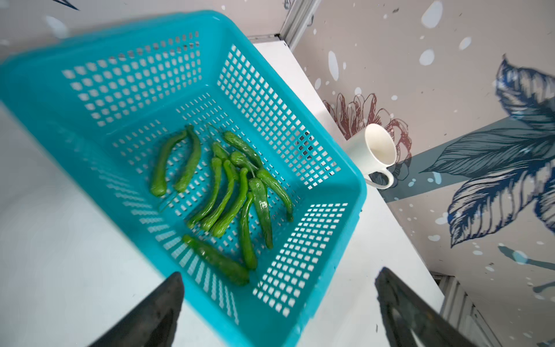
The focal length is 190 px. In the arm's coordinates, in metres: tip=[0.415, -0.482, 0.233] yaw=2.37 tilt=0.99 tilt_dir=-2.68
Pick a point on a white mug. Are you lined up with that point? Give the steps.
White mug: at (368, 158)
Where the gripper would land, going straight down: (213, 273)
Error right in the picture: about 0.235 m
Error up in the picture: about 0.169 m
Picture right, in the arm's axes = (cos(yaw), sin(yaw)) = (cos(2.37), sin(2.37)) = (-0.717, 0.697)
Picture up, in the arm's axes = (-sin(yaw), cos(yaw)) = (-0.697, -0.717)
Move = error right * picture right + error up * picture up = 0.235 * (-0.717, 0.697) + 0.169 * (-0.697, -0.717) = (-0.286, 0.043) m
New position = tip + move = (0.415, -0.482) + (-0.286, 0.043) = (0.129, -0.439) m
Length of the move = sqrt((-0.286)^2 + 0.043^2) = 0.289 m
Lined up (within 0.02 m)? 0.289 >= 0.02, so no
